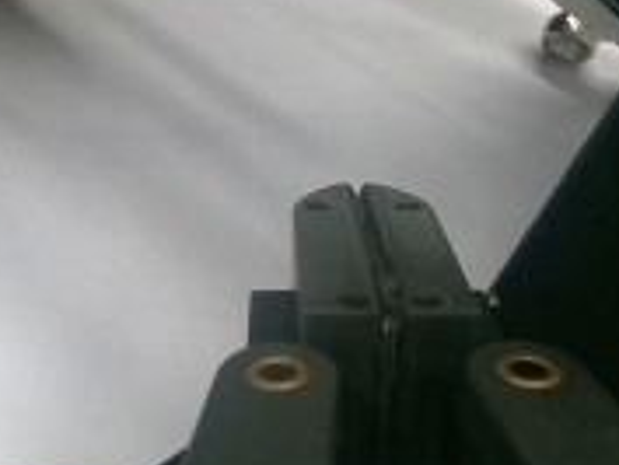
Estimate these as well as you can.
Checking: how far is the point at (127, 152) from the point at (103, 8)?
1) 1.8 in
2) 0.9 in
1)
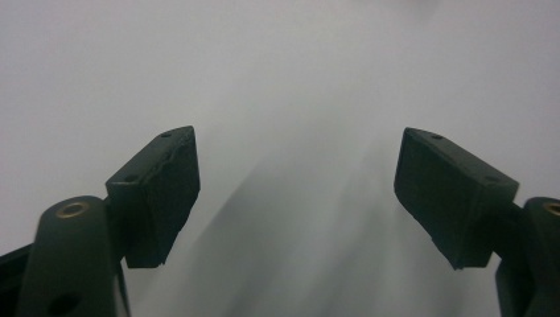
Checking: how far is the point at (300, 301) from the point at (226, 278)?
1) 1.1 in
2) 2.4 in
1)
